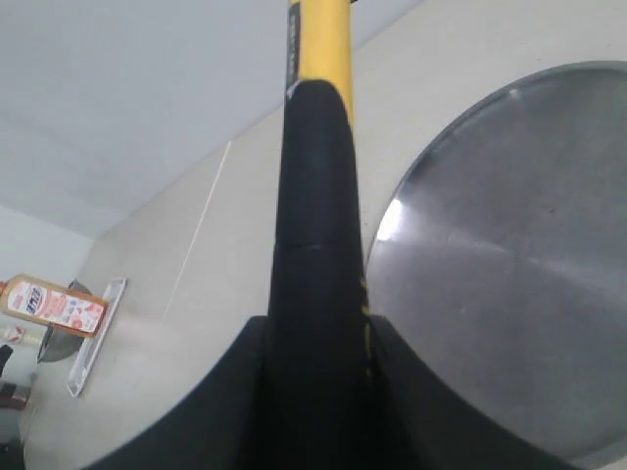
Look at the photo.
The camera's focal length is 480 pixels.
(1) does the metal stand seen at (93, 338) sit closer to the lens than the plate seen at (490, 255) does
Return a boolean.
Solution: false
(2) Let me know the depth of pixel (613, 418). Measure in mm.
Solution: I'd say 174 millimetres.
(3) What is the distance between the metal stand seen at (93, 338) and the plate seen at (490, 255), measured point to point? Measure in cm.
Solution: Estimated: 109.9 centimetres.
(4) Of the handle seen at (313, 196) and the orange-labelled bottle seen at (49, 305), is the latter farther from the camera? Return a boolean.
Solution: true
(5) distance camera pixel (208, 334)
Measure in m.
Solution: Looks like 0.569 metres.
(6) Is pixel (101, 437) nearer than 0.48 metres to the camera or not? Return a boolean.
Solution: false
